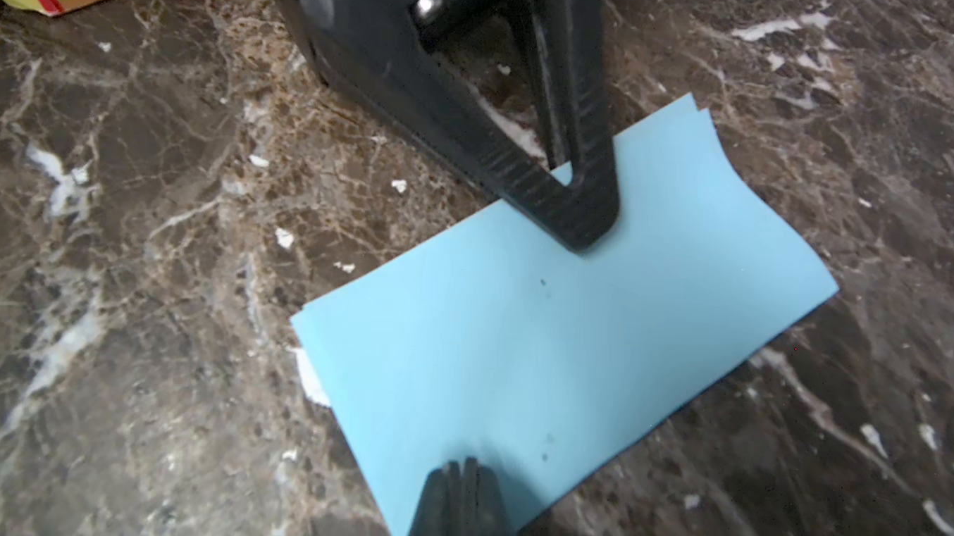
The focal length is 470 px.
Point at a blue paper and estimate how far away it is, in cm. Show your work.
Location: (510, 351)
Edges: (352, 449), (776, 215)
Apparent size = √((776 - 352)² + (449 - 215)²) = 484 px
Real size ≈ 12.6 cm
Depth = focal length · real size / apparent size = 470 · 12.6 / 484 = 12.2 cm
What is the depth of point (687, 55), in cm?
16.3
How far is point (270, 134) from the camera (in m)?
0.14
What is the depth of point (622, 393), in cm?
11.1
